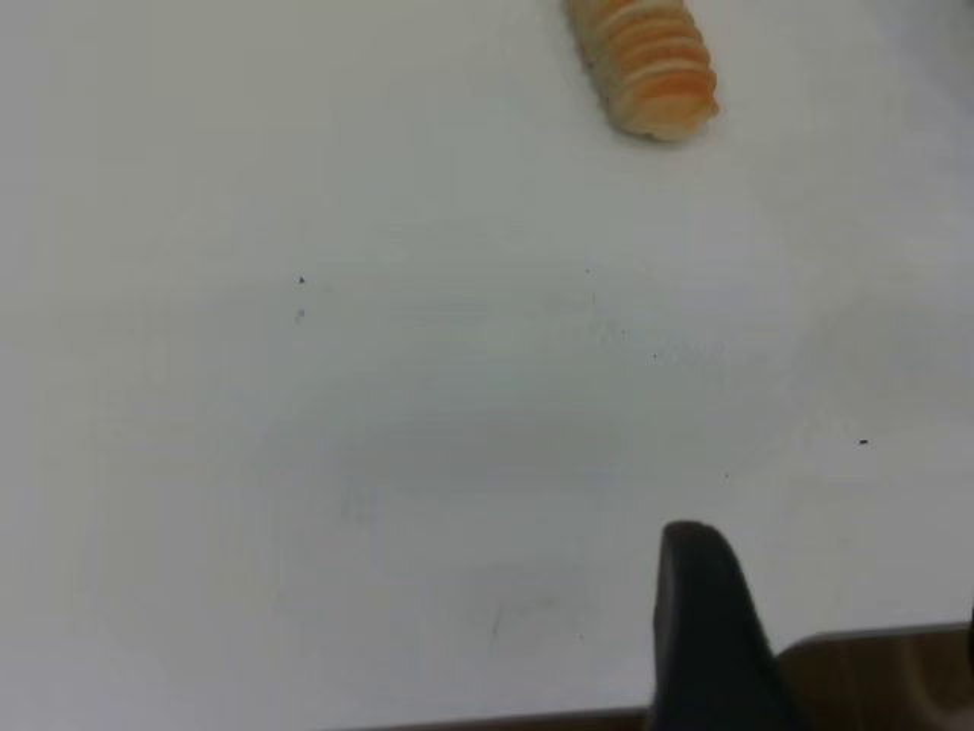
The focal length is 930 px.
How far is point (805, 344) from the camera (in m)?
0.484
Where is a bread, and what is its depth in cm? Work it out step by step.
Pixel: (647, 57)
Opposite edges: (596, 81), (700, 38)
Apparent size = √((700 - 596)² + (81 - 38)²) = 113 px
Physical size ≈ 6.2 cm
Distance = focal length × physical size / apparent size = 930 × 6.2 / 113 = 51.0 cm
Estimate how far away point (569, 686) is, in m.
0.413
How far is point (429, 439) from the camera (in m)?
0.466
